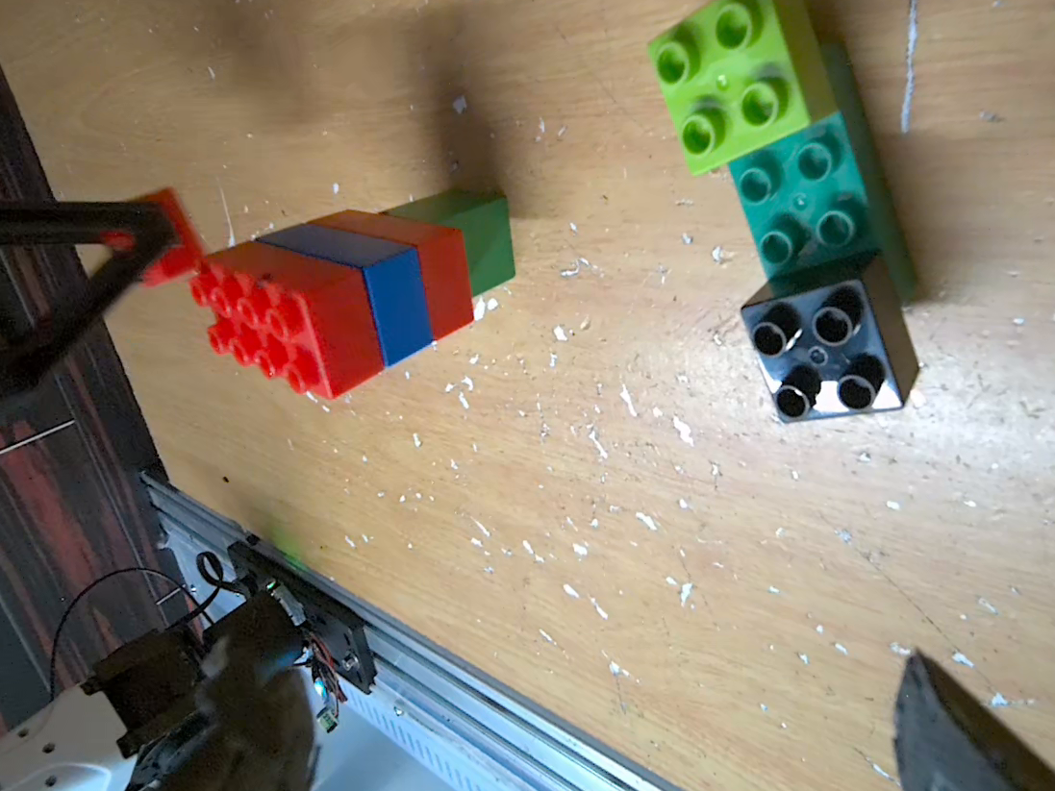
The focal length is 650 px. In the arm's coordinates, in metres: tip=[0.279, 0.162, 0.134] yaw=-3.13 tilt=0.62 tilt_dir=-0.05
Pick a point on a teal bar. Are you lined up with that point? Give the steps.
Teal bar: pixel (818, 199)
Spot straight below the gripper: (799, 424)
Gap right in the image ~ -0.009 m (as if seen from straight overhead; perspective puts the point's pixel right of the landing spot)
Gap up in the image ~ 0.046 m
Image right, in the arm's axes = (cos(yaw), sin(yaw)) = (cos(-3.13), sin(-3.13)) = (-1.000, -0.012)
Image up, in the arm's axes = (-sin(yaw), cos(yaw)) = (0.012, -1.000)
Move = gap right * image right + gap up * image up = -0.009 * (-1.000, -0.012) + 0.046 * (0.012, -1.000) = (0.010, -0.046) m
Target = tip + move = (0.279, 0.162) + (0.010, -0.046) = (0.289, 0.116) m
Length of the move = sqrt(0.010**2 + (-0.046)**2) = 0.047 m
Lined up (within 0.02 m)? 0.047 >= 0.02, so no
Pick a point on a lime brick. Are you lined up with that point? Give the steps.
Lime brick: pixel (734, 69)
Spot straight below the gripper: (799, 424)
Gap right in the image ~ -0.026 m
Gap up in the image ~ 0.074 m
Image right, in the arm's axes = (cos(yaw), sin(yaw)) = (cos(-3.13), sin(-3.13)) = (-1.000, -0.012)
Image up, in the arm's axes = (-sin(yaw), cos(yaw)) = (0.012, -1.000)
Move = gap right * image right + gap up * image up = -0.026 * (-1.000, -0.012) + 0.074 * (0.012, -1.000) = (0.027, -0.074) m
Target = tip + move = (0.279, 0.162) + (0.027, -0.074) = (0.306, 0.088) m
Length of the move = sqrt(0.027**2 + (-0.074)**2) = 0.079 m
Lined up (within 0.02 m)? 0.079 >= 0.02, so no
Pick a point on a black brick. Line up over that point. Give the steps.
Black brick: pixel (823, 343)
Spot straight below the gripper: (799, 424)
Gap right in the image ~ 0.002 m
Gap up in the image ~ 0.021 m
Image right, in the arm's axes = (cos(yaw), sin(yaw)) = (cos(-3.13), sin(-3.13)) = (-1.000, -0.012)
Image up, in the arm's axes = (-sin(yaw), cos(yaw)) = (0.012, -1.000)
Move = gap right * image right + gap up * image up = 0.002 * (-1.000, -0.012) + 0.021 * (0.012, -1.000) = (-0.002, -0.021) m
Target = tip + move = (0.279, 0.162) + (-0.002, -0.021) = (0.277, 0.141) m
Length of the move = sqrt((-0.002)**2 + (-0.021)**2) = 0.021 m
Lined up already (within 0.02 m)? 0.021 >= 0.02, so no
